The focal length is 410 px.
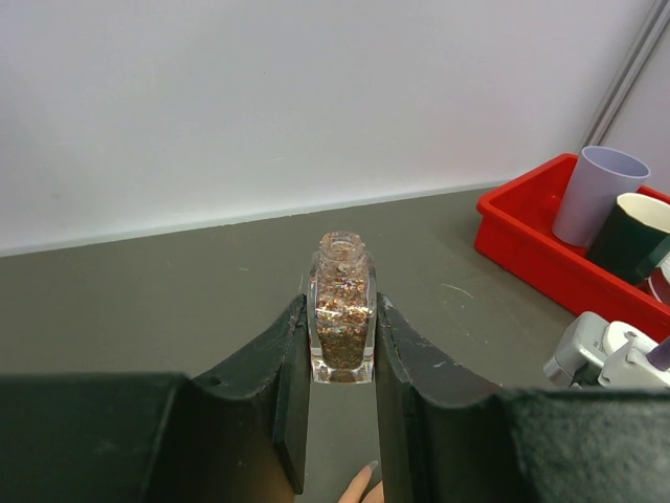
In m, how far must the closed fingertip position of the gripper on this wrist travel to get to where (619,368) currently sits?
0.115

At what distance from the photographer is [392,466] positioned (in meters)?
0.083

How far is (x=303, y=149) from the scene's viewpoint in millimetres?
574

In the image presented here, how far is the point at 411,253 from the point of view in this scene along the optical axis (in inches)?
22.00

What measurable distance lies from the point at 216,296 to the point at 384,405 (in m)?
0.390

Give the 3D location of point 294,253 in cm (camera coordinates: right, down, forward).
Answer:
(-5.9, 0.1, 53.0)

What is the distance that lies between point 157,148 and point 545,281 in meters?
0.506

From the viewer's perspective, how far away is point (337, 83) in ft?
1.747

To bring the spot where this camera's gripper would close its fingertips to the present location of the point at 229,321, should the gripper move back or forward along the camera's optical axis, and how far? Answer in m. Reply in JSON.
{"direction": "forward", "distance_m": 0.281}

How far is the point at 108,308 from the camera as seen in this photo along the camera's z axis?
0.425m

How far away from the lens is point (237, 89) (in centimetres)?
48.7

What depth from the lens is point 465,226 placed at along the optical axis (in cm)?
62.4

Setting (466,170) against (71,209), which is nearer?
(71,209)

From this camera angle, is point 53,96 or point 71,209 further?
point 71,209

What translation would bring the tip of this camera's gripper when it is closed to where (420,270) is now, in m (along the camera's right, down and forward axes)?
(0.103, 0.005, 0.382)

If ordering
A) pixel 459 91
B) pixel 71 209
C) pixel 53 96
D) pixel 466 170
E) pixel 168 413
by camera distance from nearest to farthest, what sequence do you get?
pixel 168 413 < pixel 53 96 < pixel 71 209 < pixel 459 91 < pixel 466 170

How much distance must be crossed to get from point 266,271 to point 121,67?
10.55 inches

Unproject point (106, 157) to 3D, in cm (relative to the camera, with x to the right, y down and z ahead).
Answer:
(-27.4, -11.0, 47.5)

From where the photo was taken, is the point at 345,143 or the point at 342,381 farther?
the point at 345,143

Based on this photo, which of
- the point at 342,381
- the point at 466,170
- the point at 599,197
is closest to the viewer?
the point at 342,381

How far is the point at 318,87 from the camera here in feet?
1.725

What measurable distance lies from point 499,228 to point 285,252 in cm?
27.8

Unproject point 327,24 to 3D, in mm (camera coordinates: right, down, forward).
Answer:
(-16, -269, 481)

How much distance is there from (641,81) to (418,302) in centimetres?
61.7

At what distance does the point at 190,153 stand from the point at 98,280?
0.185m

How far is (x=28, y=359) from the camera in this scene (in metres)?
0.369

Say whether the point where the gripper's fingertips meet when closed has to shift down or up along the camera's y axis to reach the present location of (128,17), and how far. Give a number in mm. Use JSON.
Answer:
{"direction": "up", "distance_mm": 251}
